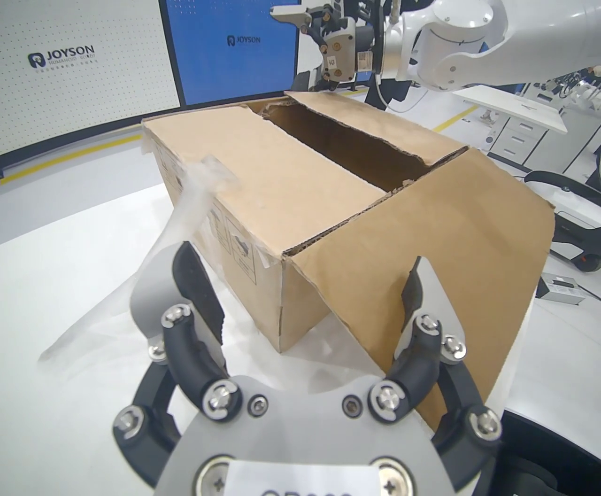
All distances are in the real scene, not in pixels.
What's the straight distance from point column 398, row 242 over to point column 451, row 412?
Looks like 0.09 metres.
Need to know the nearer one: point column 278, row 198 or point column 451, row 412.
Point column 451, row 412 is closer to the camera.
What's the depth of point column 108, row 154 in this frame?
Roughly 1.63 metres.
Which is the more distant of point column 398, row 242 and point column 234, row 47?
Looks like point column 234, row 47.
What's the depth of point column 103, row 46 in this frame?
Around 1.44 metres.
